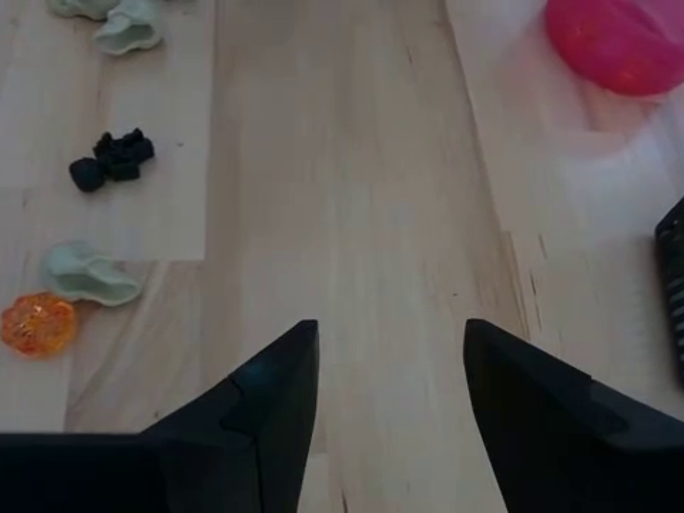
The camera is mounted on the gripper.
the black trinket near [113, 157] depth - 198 millimetres.
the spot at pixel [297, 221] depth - 209 millimetres.
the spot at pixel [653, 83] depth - 268 millimetres.
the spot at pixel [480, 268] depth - 216 millimetres.
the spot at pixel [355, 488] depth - 170 millimetres.
